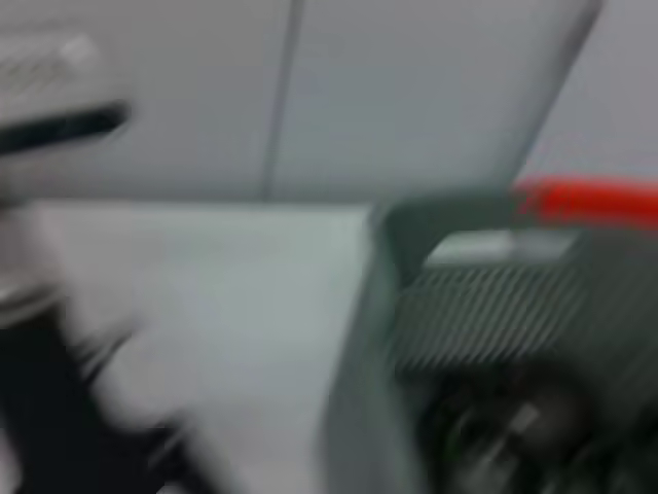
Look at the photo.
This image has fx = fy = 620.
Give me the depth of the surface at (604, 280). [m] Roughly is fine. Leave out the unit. 0.46
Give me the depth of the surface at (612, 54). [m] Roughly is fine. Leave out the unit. 0.55
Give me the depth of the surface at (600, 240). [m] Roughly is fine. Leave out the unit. 0.44
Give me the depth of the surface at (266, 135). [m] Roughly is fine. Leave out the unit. 0.59
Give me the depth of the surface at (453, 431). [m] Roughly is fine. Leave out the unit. 0.45
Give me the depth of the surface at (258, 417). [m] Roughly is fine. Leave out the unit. 0.46
